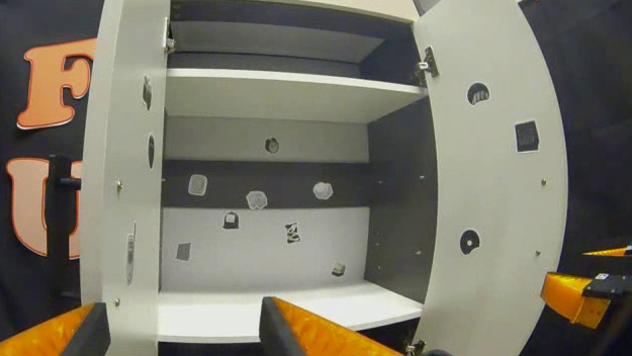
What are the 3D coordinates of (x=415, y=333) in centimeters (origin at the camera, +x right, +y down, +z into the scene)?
(22.2, 32.3, 53.7)

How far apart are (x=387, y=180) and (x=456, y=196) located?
9.00 inches

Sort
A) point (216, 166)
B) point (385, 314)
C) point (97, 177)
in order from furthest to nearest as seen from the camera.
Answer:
point (216, 166)
point (385, 314)
point (97, 177)

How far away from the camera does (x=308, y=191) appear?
2.596ft

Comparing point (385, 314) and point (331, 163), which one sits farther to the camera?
point (331, 163)

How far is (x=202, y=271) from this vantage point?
2.248ft

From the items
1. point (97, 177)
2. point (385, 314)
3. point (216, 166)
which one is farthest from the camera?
point (216, 166)

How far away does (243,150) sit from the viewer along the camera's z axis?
0.728 metres

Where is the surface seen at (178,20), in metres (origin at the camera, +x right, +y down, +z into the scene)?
(-0.260, -0.376, 0.555)

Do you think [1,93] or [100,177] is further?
[1,93]

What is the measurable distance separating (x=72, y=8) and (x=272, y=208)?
38.28 inches

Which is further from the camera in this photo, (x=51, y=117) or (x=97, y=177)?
(x=51, y=117)

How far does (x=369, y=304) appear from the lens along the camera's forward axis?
0.578m

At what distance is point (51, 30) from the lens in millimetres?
656

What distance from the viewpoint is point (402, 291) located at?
0.620 meters

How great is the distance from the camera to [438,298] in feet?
1.671

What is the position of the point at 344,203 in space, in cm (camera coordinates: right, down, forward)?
(7.4, 7.3, 82.2)

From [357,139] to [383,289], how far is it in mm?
420

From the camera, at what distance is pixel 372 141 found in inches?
31.38

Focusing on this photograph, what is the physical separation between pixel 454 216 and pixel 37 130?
40.19 inches

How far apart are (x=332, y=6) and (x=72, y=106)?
74.5cm

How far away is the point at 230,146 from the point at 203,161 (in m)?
0.073

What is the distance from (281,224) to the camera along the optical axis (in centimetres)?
76.3
